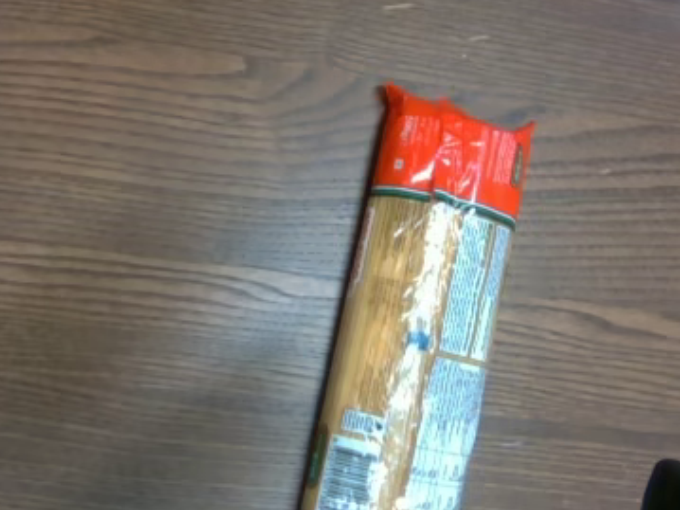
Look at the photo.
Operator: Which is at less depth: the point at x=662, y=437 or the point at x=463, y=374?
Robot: The point at x=463, y=374, I think.
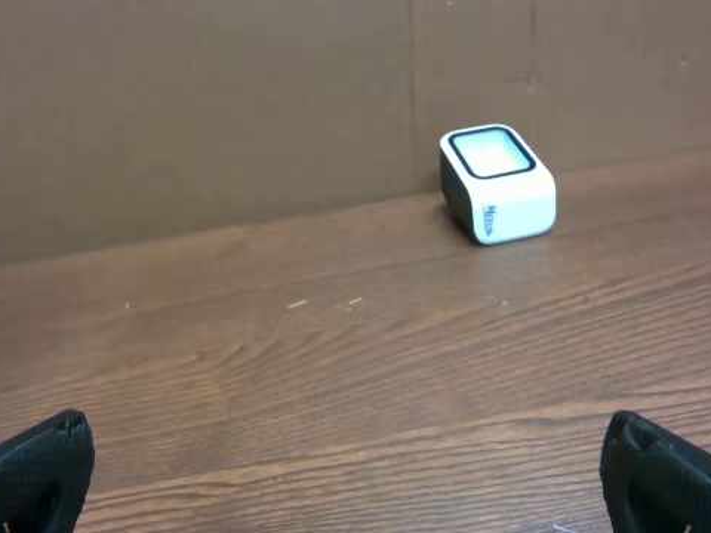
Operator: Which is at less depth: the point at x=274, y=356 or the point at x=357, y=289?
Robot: The point at x=274, y=356, I think.
